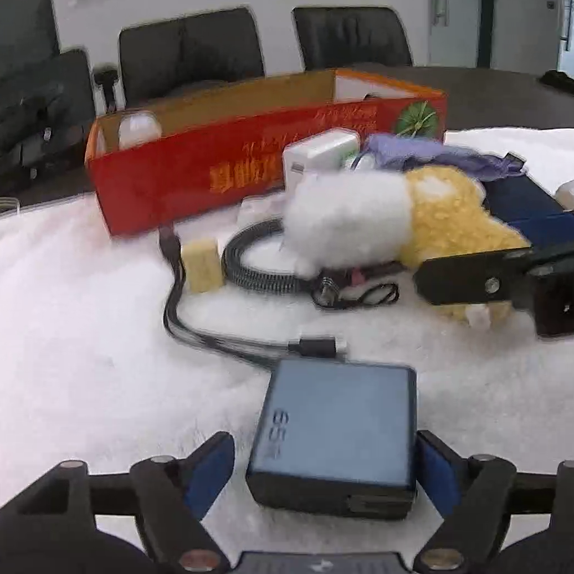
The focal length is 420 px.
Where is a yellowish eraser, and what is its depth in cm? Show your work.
Location: (201, 264)
Edge pixels: (184, 268), (221, 262)
Size in pixels = √((221 − 184)² + (268 − 262)²) = 37 px
Actual size ≈ 2.2 cm
Distance from the camera = focal length × actual size / size in pixels = 420 × 2.2 / 37 = 25.0 cm
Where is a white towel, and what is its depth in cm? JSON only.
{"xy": [21, 352], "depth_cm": 20.8}
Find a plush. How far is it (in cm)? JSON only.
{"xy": [381, 219], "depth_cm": 19.7}
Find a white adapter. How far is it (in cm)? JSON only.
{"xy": [320, 153], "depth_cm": 27.0}
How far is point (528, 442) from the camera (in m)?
0.163
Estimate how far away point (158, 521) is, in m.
0.071
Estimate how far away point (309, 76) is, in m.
0.461
